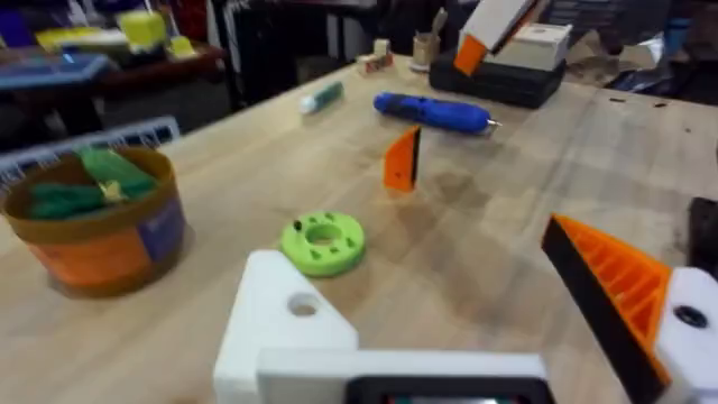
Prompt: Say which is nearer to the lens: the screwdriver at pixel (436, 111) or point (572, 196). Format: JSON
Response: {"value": "point (572, 196)"}

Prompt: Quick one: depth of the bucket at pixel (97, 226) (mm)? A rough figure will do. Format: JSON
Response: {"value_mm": 333}

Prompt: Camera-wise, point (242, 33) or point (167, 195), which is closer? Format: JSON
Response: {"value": "point (167, 195)"}

